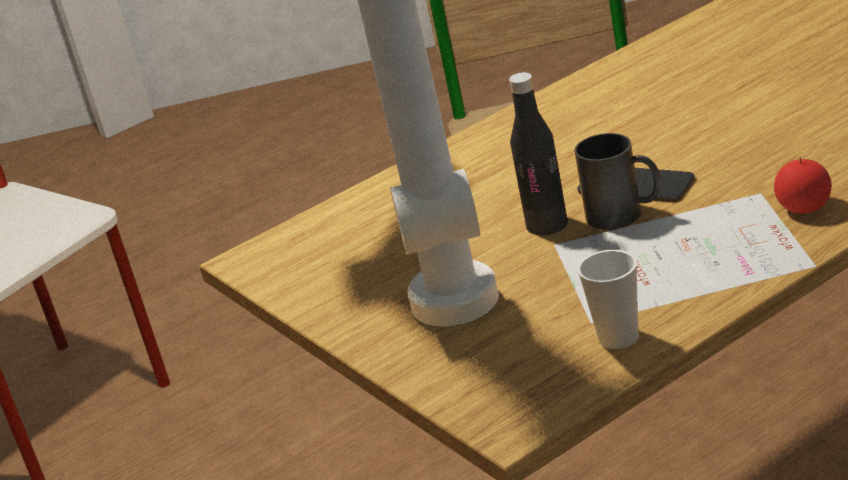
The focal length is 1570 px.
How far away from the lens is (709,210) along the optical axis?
2.165m

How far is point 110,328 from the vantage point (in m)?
3.903

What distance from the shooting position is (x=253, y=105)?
16.139 feet

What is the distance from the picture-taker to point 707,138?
92.38 inches

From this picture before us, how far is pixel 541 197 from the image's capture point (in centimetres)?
216.5

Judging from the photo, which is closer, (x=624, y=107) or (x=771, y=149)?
(x=771, y=149)

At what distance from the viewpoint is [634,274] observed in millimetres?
1880

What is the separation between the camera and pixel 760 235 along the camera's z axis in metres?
2.084

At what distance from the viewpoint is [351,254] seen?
7.402 feet

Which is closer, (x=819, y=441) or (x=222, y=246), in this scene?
(x=819, y=441)

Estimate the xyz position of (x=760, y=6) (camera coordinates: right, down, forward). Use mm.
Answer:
(585, -406, 2722)

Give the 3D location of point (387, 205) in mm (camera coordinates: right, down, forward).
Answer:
(-55, -52, 2363)

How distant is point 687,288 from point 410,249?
0.359 meters

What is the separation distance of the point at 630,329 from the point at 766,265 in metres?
0.230

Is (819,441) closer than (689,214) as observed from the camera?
No

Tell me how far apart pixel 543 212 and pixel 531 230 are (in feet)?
0.128

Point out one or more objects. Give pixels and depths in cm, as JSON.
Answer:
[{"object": "bottle", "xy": [535, 162], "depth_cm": 213.8}]

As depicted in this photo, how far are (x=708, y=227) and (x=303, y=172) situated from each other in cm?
243.4
